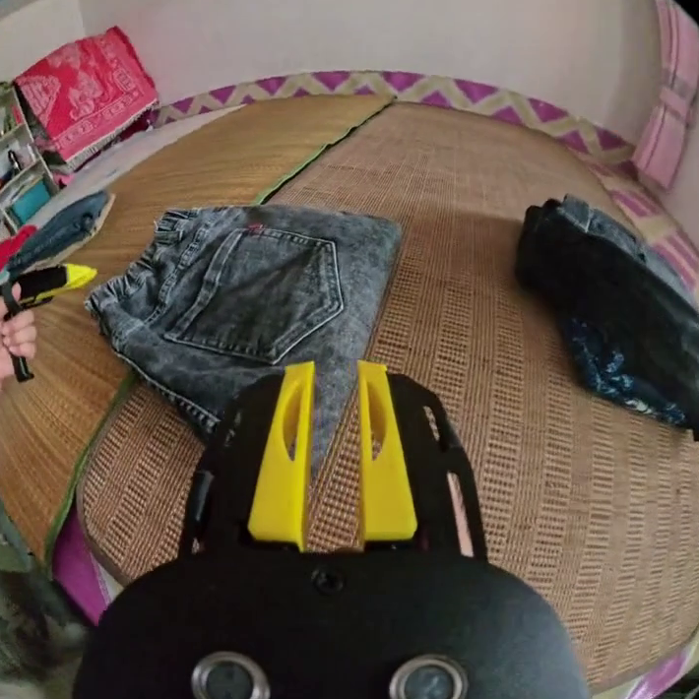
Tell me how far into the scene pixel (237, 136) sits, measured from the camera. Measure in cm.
about 84.8 cm
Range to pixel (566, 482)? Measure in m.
about 0.213 m
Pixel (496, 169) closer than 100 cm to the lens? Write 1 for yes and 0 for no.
1
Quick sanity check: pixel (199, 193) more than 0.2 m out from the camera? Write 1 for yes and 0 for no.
1
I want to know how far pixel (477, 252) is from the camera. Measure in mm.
about 401 mm
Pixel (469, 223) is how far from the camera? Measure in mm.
about 449 mm
